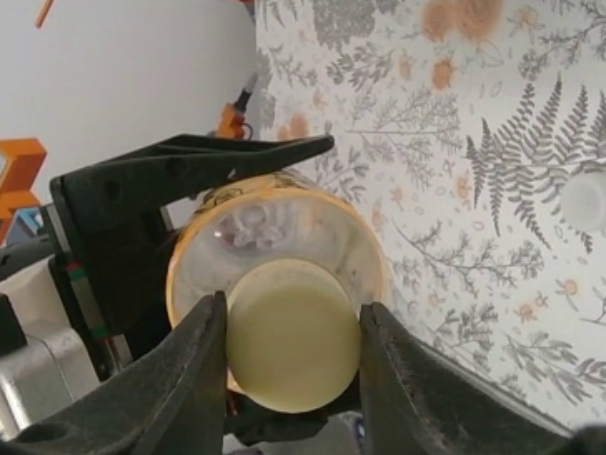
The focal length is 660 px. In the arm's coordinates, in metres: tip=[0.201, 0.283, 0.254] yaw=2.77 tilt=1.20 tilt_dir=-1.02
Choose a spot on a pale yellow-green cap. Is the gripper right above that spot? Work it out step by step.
Pale yellow-green cap: pixel (293, 359)
Where the gripper would land: (296, 310)
Gap right in the picture ≈ 0.008 m
Gap up in the picture ≈ -0.009 m
Picture right, in the arm's axes = (cos(yaw), sin(yaw)) = (cos(2.77), sin(2.77)) = (-0.932, 0.363)
Picture up, in the arm's axes = (-sin(yaw), cos(yaw)) = (-0.363, -0.932)
Move = gap right · picture right + gap up · picture up = 0.008 · (-0.932, 0.363) + (-0.009) · (-0.363, -0.932) = (-0.004, 0.011) m
Goal = tip + move = (0.201, 0.283) + (-0.004, 0.011) = (0.197, 0.294) m
Length of the move = √((-0.004)² + 0.011²) = 0.012 m
Lined up (within 0.02 m)? 0.012 < 0.02, so yes
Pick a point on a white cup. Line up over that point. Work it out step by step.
White cup: pixel (270, 227)
Where the gripper would land: (296, 310)
Gap right in the picture ≈ -0.029 m
Gap up in the picture ≈ 0.011 m
Picture right, in the arm's axes = (cos(yaw), sin(yaw)) = (cos(2.77), sin(2.77)) = (-0.932, 0.363)
Picture up, in the arm's axes = (-sin(yaw), cos(yaw)) = (-0.363, -0.932)
Move = gap right · picture right + gap up · picture up = -0.029 · (-0.932, 0.363) + 0.011 · (-0.363, -0.932) = (0.023, -0.021) m
Goal = tip + move = (0.201, 0.283) + (0.023, -0.021) = (0.224, 0.262) m
Length of the move = √(0.023² + (-0.021)²) = 0.031 m
Lined up already (within 0.02 m)? 0.031 ≥ 0.02, so no
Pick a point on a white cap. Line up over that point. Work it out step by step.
White cap: pixel (593, 200)
Where the gripper would land: (296, 310)
Gap right in the picture ≈ -0.121 m (as if seen from straight overhead; perspective puts the point's pixel right of the landing spot)
Gap up in the picture ≈ -0.025 m (as if seen from straight overhead; perspective puts the point's pixel above the landing spot)
Picture right, in the arm's axes = (cos(yaw), sin(yaw)) = (cos(2.77), sin(2.77)) = (-0.932, 0.363)
Picture up, in the arm's axes = (-sin(yaw), cos(yaw)) = (-0.363, -0.932)
Move = gap right · picture right + gap up · picture up = -0.121 · (-0.932, 0.363) + (-0.025) · (-0.363, -0.932) = (0.122, -0.021) m
Goal = tip + move = (0.201, 0.283) + (0.122, -0.021) = (0.323, 0.262) m
Length of the move = √(0.122² + (-0.021)²) = 0.124 m
Lined up already (within 0.02 m)? 0.124 ≥ 0.02, so no
